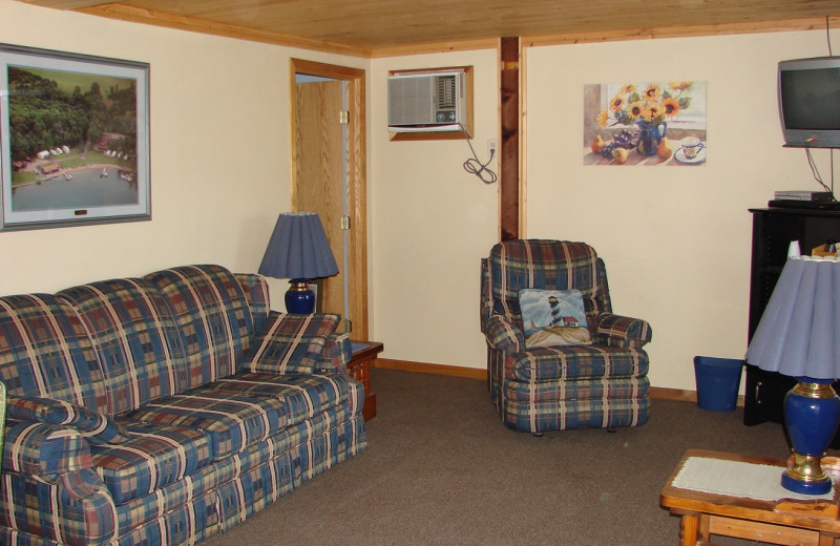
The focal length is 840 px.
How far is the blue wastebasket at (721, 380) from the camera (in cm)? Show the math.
Edge pixels: (717, 357), (717, 412)
True span ~ 32.4 cm
Apparent span = 412 - 357 = 55 px
Depth = focal length * true span / apparent span = 840 * 32.4 / 55 = 494.8 cm
